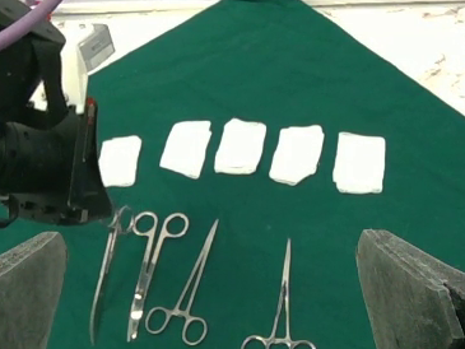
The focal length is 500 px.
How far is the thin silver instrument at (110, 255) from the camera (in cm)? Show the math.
Physical size ≈ 12.6 cm
Edges: (89, 322), (126, 207)
Size in pixels = sqrt((126 - 89)^2 + (322 - 207)^2) = 121 px
Depth = focal length * physical size / size in pixels = 500 * 12.6 / 121 = 52.1 cm
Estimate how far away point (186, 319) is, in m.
0.461
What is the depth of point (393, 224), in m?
0.476
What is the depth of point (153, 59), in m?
0.666
